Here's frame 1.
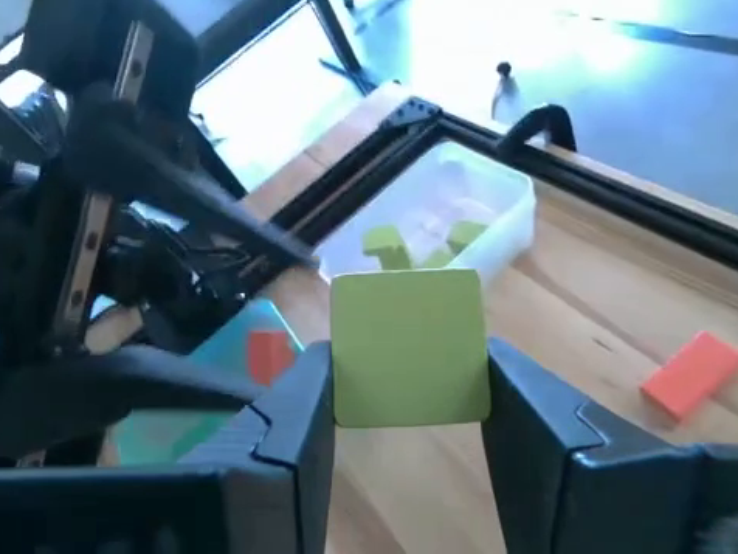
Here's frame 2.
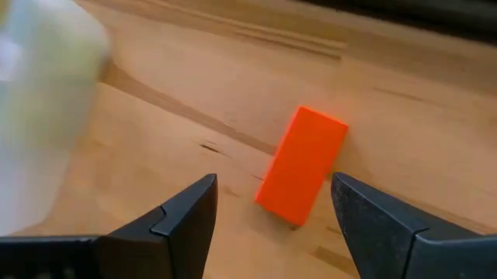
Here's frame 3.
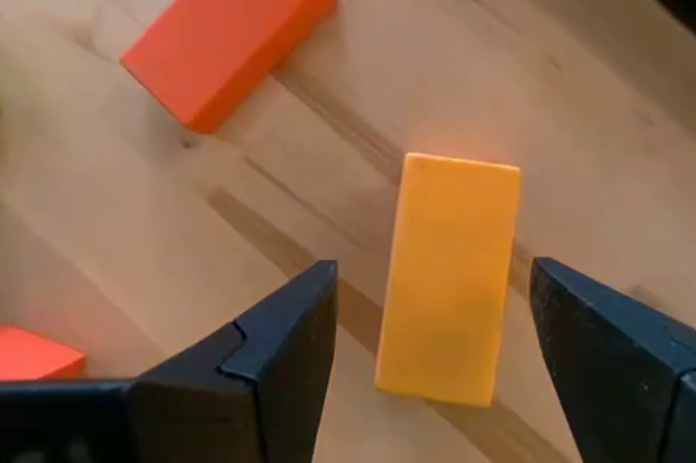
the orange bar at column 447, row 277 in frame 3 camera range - 0.12 m
